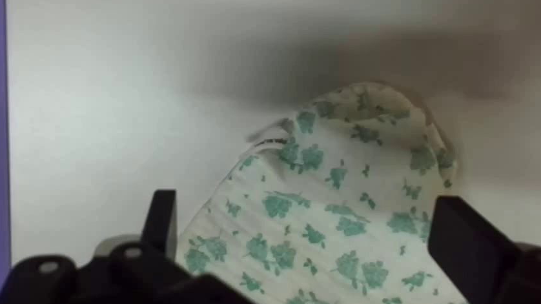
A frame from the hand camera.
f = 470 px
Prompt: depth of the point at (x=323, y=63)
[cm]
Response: 25.8 cm

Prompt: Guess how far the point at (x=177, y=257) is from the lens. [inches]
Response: 10.3 in

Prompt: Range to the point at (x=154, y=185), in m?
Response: 0.262 m

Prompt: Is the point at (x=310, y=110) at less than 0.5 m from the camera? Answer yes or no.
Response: Yes

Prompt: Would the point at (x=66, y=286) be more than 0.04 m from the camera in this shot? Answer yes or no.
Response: Yes

